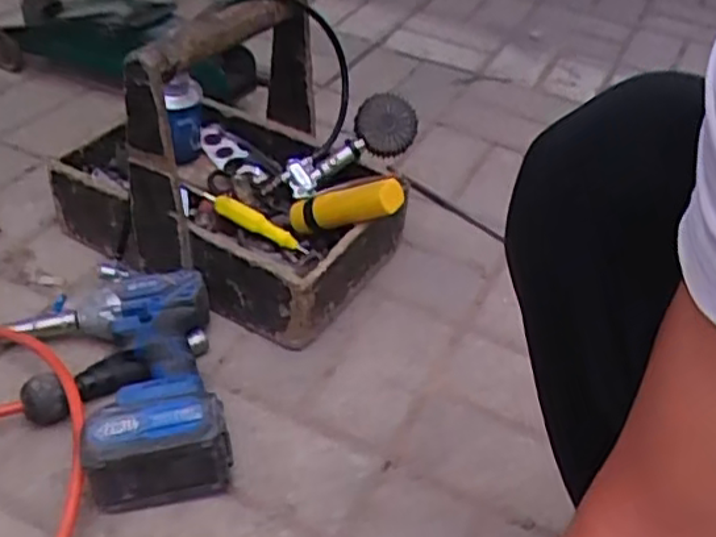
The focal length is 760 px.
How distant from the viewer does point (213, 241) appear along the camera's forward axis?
74.6 cm

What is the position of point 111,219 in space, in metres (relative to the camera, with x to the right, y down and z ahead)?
(-0.258, -0.052, 0.796)

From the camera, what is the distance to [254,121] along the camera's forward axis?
0.862m

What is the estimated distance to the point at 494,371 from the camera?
772 millimetres

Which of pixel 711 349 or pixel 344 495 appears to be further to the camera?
pixel 344 495

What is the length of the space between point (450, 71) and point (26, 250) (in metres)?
0.701

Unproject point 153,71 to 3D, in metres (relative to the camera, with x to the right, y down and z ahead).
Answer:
(-0.165, -0.159, 0.615)

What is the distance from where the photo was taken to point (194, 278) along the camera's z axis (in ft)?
2.418

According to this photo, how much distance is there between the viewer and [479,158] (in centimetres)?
113.7

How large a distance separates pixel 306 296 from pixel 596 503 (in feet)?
1.392

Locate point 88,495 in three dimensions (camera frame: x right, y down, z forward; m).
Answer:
(-0.226, 0.190, 0.639)

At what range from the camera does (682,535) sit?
0.957 feet

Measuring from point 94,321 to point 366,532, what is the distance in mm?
321

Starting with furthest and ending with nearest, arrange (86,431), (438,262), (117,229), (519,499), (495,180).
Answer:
(495,180), (438,262), (117,229), (519,499), (86,431)

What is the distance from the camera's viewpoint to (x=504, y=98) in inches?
49.76

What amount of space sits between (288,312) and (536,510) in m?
0.289

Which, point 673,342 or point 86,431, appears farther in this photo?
point 86,431

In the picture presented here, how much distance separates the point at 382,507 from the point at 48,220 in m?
0.502

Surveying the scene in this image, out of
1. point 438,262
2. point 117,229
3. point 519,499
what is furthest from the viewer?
point 438,262

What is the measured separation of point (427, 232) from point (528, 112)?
0.490m

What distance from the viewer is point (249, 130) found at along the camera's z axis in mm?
864

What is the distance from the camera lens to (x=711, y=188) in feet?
0.797
